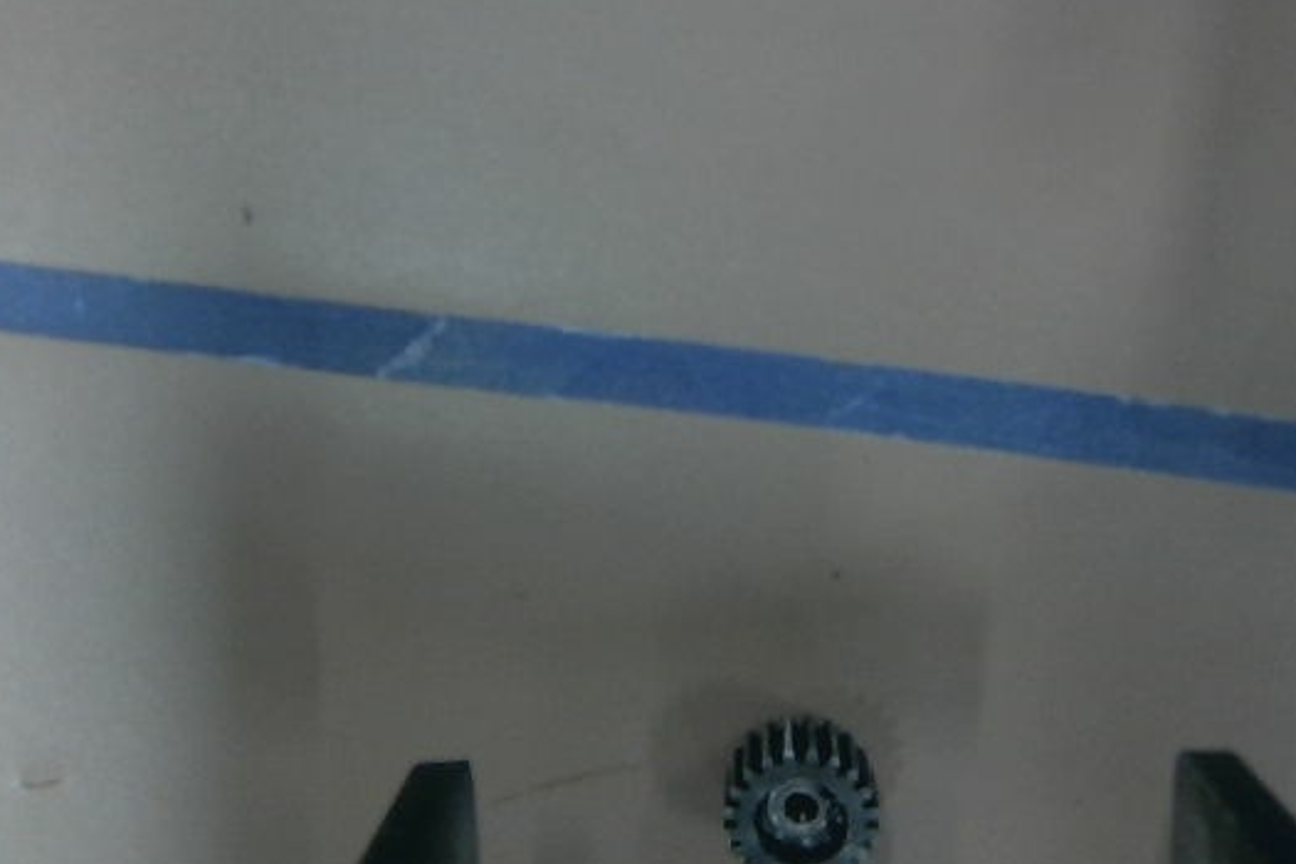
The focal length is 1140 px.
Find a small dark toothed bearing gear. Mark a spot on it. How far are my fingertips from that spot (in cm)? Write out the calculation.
Where the fingertips would meet: at (816, 780), depth ≈ 16.0 cm
Small dark toothed bearing gear: at (801, 783), depth ≈ 16.2 cm
Forward = object depth - fingertip depth = 16.2 - 16.0 = 0.2 cm
Right of the fingertips ≈ -0.2 cm
Down from the fingertips ≈ 0.1 cm
Straight-line distance = √(forward² + right² + down²) = √(0.2² + (-0.2)² + 0.1²) = 0.3 cm
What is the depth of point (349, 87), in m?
0.155
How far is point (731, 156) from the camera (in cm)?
15.5
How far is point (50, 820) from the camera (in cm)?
17.4
